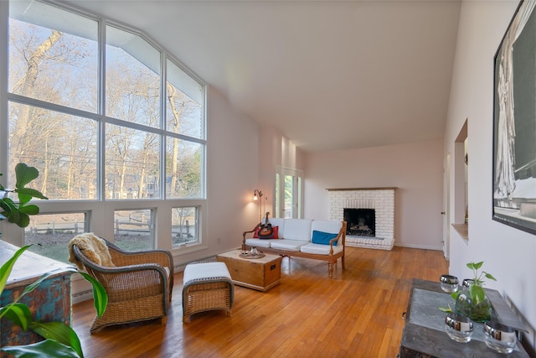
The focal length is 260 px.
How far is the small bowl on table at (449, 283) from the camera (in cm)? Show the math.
Opposite edges: (439, 283), (459, 283)
Real size ≈ 11.4 cm
Size in the image = 459 − 439 = 20 px
Depth = focal length × real size ÷ size in the image = 260 × 11.4 ÷ 20 = 148.2 cm
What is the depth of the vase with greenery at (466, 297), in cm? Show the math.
Opposite edges: (483, 261), (465, 316)
Real size ≈ 25.9 cm
Size in the image = √((483 − 465)² + (316 − 261)²) = 58 px
Depth = focal length × real size ÷ size in the image = 260 × 25.9 ÷ 58 = 116.1 cm
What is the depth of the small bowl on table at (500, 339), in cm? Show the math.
Opposite edges: (484, 338), (517, 338)
Real size ≈ 11.5 cm
Size in the image = 517 − 484 = 33 px
Depth = focal length × real size ÷ size in the image = 260 × 11.5 ÷ 33 = 90.6 cm
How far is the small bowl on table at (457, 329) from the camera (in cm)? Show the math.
Opposite edges: (458, 314), (458, 342)
Real size ≈ 10.9 cm
Size in the image = 342 − 314 = 28 px
Depth = focal length × real size ÷ size in the image = 260 × 10.9 ÷ 28 = 101.2 cm
